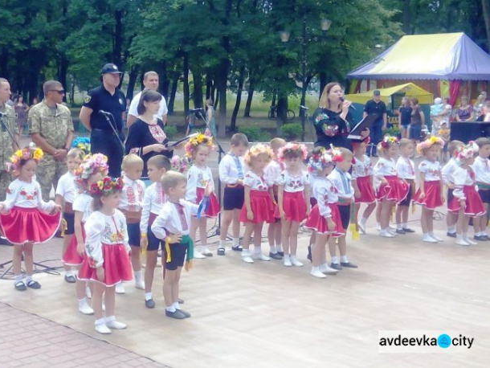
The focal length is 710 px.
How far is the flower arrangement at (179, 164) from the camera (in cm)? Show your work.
Edge pixels: (183, 155), (183, 173)
Actual size ≈ 22.0 cm
Apparent size = 173 - 155 = 18 px
Distance from the camera = focal length * actual size / apparent size = 710 * 22.0 / 18 = 867.8 cm
